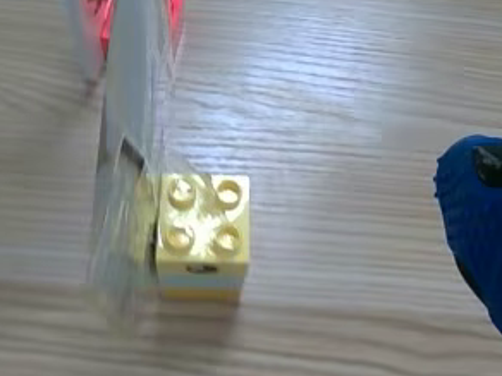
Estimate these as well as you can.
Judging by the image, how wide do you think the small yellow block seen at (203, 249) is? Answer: 1.3 inches
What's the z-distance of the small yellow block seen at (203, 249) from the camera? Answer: 9.6 inches
